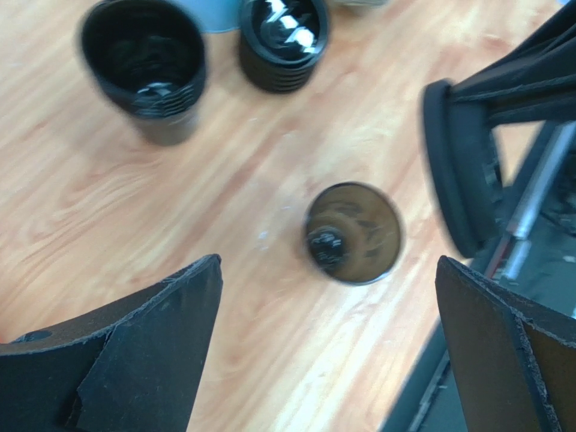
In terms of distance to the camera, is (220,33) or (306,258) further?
(220,33)

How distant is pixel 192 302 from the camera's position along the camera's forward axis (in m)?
0.120

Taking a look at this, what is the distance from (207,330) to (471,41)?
55.4cm

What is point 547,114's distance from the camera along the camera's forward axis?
138 millimetres

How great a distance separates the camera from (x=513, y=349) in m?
0.081

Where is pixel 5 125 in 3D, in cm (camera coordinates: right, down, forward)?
(-26.1, -8.4, 39.0)

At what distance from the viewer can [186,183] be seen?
0.407m

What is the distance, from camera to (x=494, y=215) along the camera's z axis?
15.8 centimetres

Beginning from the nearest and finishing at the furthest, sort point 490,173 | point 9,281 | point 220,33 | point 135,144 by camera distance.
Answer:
point 490,173
point 9,281
point 135,144
point 220,33

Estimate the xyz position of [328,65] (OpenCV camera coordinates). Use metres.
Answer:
(0.049, -0.181, 0.467)

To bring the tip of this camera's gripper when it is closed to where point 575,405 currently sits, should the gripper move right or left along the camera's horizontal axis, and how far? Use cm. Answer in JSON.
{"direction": "right", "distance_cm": 3.2}

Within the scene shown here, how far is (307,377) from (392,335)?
100mm

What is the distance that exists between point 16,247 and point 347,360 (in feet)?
1.061

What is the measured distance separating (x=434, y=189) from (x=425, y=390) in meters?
0.331

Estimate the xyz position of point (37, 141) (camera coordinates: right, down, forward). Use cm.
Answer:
(-23.5, -7.0, 39.2)

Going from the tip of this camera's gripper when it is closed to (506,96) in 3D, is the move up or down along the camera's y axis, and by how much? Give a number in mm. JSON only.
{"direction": "up", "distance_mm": 68}

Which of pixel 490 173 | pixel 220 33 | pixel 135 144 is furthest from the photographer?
pixel 220 33

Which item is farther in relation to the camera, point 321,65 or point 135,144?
point 321,65

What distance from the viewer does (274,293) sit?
0.396 metres

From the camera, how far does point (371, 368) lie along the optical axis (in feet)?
1.296

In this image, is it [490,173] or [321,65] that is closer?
[490,173]

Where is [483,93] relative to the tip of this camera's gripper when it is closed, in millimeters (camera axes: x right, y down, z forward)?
(65, -71, 5)

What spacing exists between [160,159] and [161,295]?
0.327 meters

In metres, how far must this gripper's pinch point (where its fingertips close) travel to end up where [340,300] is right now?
0.269

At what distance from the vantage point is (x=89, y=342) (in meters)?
0.073

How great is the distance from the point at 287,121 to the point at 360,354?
0.867ft

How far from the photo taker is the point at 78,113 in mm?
404
